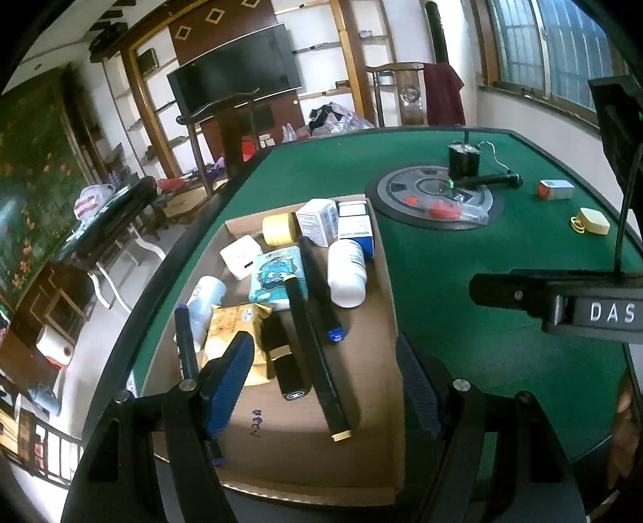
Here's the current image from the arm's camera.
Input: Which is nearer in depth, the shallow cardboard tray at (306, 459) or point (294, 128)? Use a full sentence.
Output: Of the two, the shallow cardboard tray at (306, 459) and point (294, 128), the one nearest the camera is the shallow cardboard tray at (306, 459).
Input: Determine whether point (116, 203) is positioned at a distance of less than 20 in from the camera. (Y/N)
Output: N
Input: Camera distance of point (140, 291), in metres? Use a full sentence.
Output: The distance from the camera to point (140, 291) is 1.587 m.
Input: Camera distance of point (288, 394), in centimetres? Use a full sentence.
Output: Along the camera's viewing axis, point (288, 394) is 15.9 cm out.
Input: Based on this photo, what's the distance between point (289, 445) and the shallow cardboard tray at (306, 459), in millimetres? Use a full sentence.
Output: The distance from point (289, 445) to the shallow cardboard tray at (306, 459) is 16 mm.
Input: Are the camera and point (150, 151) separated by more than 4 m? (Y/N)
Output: N
